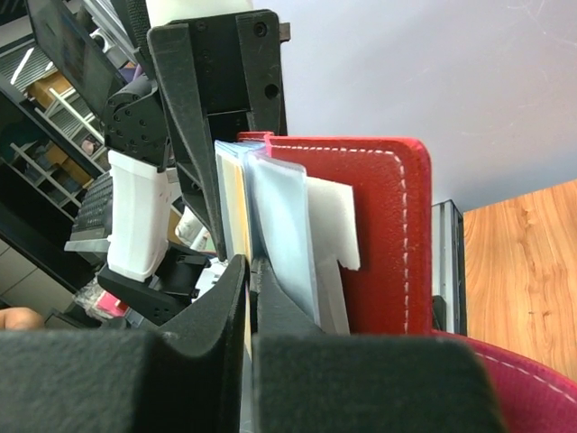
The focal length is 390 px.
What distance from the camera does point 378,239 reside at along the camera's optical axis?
0.310 ft

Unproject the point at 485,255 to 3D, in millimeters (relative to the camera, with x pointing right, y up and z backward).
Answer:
(279, -56, -564)

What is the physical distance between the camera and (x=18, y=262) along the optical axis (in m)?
3.492

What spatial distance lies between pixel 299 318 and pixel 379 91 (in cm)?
57.4

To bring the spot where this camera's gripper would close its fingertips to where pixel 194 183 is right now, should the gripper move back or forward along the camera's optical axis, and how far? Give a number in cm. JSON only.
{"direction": "forward", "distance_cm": 7.9}

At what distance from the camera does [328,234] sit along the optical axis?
105 millimetres

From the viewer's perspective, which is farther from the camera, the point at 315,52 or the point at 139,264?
the point at 315,52

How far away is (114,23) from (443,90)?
52.9 centimetres

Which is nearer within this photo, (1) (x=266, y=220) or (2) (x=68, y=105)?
(1) (x=266, y=220)

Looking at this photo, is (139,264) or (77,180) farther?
(77,180)

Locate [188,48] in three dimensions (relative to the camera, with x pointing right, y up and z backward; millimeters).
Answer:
(-50, 85, -192)

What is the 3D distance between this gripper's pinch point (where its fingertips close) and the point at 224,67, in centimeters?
11.2

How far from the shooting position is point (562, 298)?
0.455 m

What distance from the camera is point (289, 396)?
0.102ft

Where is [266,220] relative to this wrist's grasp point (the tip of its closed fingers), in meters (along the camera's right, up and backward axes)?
(0.007, 0.017, 0.024)

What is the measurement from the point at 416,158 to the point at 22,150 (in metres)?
4.705

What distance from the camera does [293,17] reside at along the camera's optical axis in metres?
0.563

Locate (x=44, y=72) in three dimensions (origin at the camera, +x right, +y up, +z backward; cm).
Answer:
(-250.1, 147.5, -380.5)

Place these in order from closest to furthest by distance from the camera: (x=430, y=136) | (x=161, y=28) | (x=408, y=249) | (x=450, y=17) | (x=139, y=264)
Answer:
(x=408, y=249) → (x=161, y=28) → (x=139, y=264) → (x=450, y=17) → (x=430, y=136)

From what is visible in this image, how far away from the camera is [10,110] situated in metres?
3.844

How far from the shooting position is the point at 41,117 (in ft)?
12.335

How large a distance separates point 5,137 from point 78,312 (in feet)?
6.417

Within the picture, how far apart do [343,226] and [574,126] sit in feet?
1.986

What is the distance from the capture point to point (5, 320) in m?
0.805

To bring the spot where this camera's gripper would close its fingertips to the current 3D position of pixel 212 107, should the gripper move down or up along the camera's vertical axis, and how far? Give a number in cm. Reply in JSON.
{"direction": "up", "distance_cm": 7.6}

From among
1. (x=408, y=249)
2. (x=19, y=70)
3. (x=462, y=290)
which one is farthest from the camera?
(x=19, y=70)

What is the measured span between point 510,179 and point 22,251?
4.010 meters
